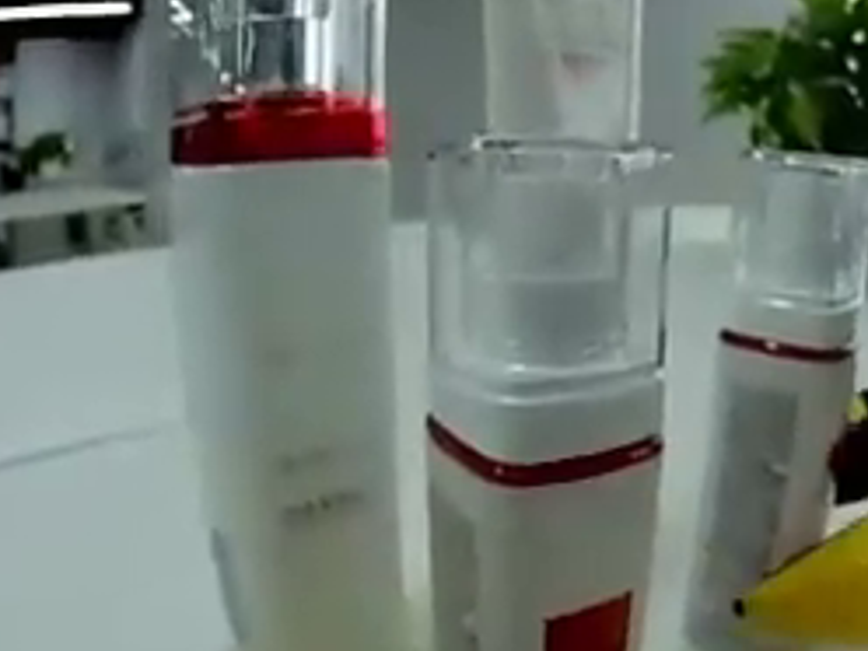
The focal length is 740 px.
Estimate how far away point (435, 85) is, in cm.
342.0
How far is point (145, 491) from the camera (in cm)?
24.9
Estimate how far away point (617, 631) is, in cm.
10.4
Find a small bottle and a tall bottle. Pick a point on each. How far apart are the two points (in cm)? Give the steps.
Small bottle: pixel (551, 229), depth ≈ 8.7 cm
Tall bottle: pixel (278, 201), depth ≈ 12.5 cm
Difference in the image plane ≈ 4.7 cm
Depth difference = 12.5 - 8.7 = 3.8 cm
Distance = √(difference in the image plane² + depth difference²) = √(4.7² + 3.8²) = 6.0 cm
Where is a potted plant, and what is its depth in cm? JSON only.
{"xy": [862, 78], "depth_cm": 69.8}
